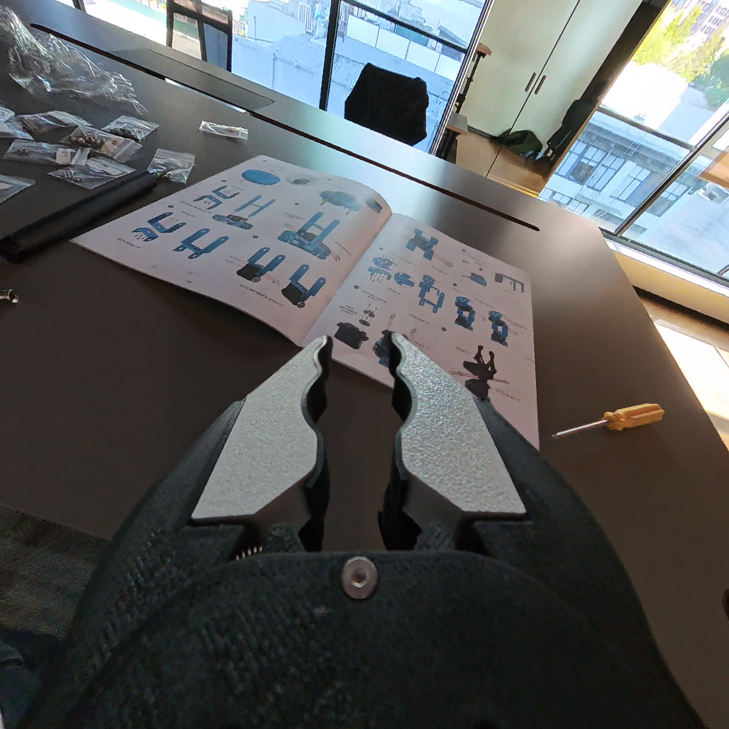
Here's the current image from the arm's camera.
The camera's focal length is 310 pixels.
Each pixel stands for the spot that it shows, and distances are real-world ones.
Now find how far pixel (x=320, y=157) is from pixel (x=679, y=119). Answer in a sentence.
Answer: The straight-line distance between pixel (x=679, y=119) and pixel (x=320, y=157) is 3859 mm.
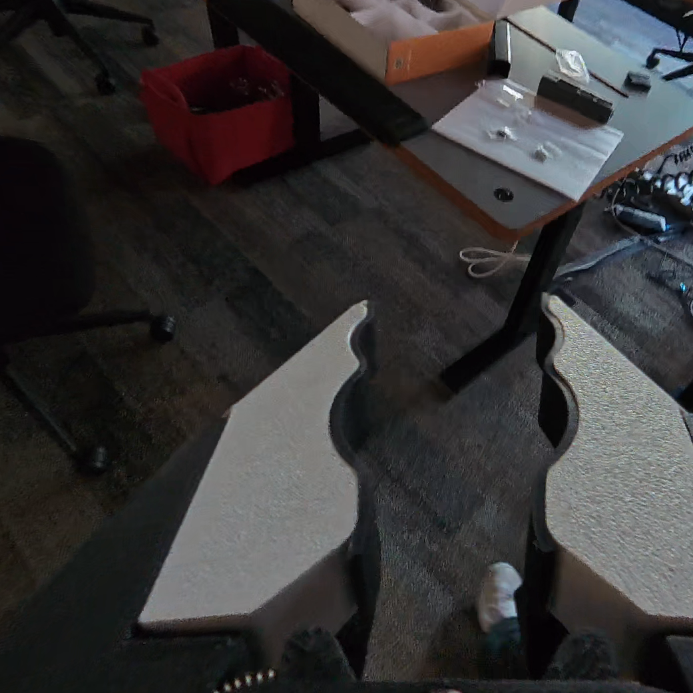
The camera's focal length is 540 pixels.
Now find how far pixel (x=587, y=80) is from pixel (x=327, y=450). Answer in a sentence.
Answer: The straight-line distance between pixel (x=327, y=450) and pixel (x=587, y=80) is 1362 mm.
